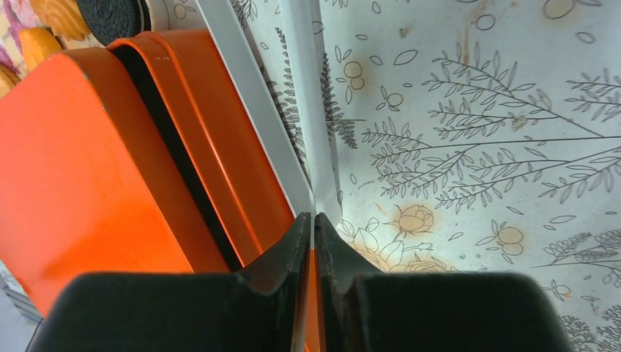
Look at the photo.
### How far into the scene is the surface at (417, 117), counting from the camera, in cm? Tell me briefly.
Along the camera's viewing axis, the surface at (417, 117) is 14.7 cm out.

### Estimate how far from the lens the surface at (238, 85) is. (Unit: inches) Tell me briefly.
Along the camera's viewing axis, the surface at (238, 85) is 6.0 in out.

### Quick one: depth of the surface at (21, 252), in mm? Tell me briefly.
The surface at (21, 252) appears at a camera distance of 261 mm.

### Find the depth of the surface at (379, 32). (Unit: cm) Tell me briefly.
From the lens, the surface at (379, 32) is about 13.8 cm away.

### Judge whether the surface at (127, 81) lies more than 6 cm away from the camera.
Yes

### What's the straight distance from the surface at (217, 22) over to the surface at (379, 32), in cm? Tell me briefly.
Measured in 3D, the distance from the surface at (217, 22) to the surface at (379, 32) is 7.6 cm.

